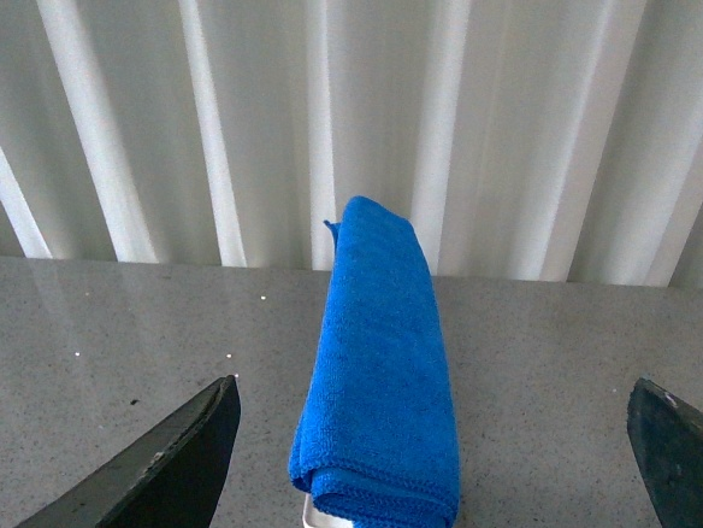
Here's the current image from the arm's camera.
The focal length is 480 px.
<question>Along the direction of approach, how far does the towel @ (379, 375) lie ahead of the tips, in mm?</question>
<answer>169</answer>
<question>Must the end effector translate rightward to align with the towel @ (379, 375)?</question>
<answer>no</answer>
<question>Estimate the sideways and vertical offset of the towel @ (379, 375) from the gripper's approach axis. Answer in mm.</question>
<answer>left 12; down 132</answer>
